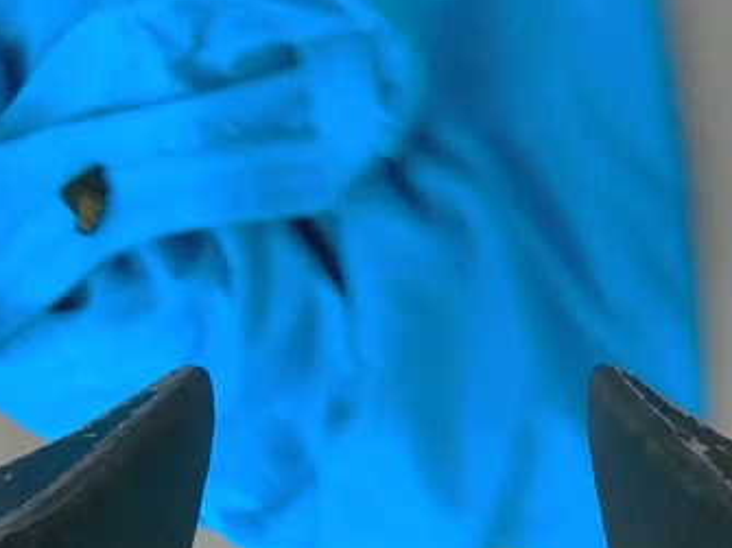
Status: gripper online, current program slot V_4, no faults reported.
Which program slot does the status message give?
Slot V_4

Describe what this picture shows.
A rumpled piece of bright blue fabric with a band across it lies on a pale surface, with two dark gripper fingers at the lower corners.

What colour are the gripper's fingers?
The gripper's fingers are black.

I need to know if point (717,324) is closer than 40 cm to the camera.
yes

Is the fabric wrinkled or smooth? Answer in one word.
Wrinkled

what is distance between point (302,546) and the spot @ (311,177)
11.6 cm

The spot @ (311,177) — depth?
22.3 cm

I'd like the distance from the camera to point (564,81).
22.5 cm

